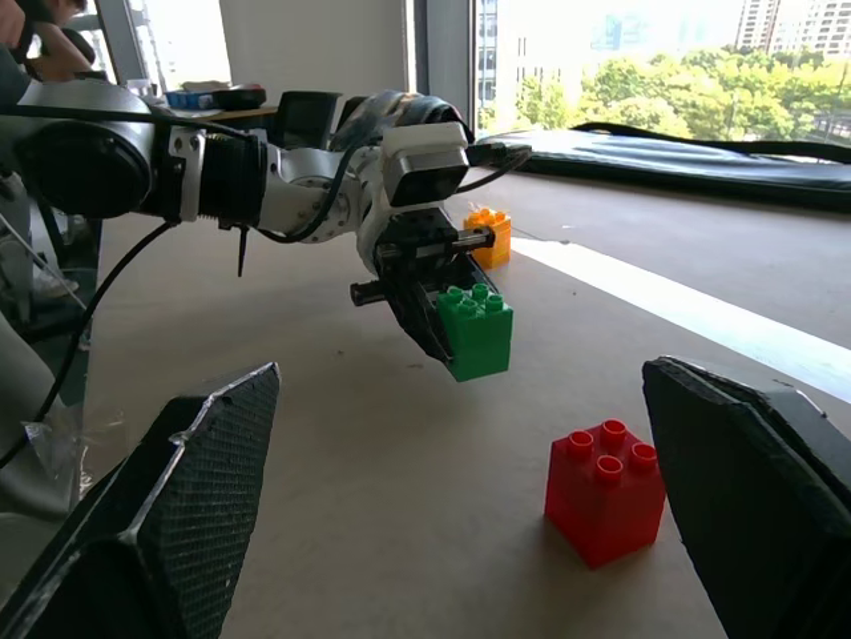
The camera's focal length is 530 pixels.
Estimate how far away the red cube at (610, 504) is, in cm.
18.7
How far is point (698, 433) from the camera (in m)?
0.08
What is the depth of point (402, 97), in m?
1.16
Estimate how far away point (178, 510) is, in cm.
6.4
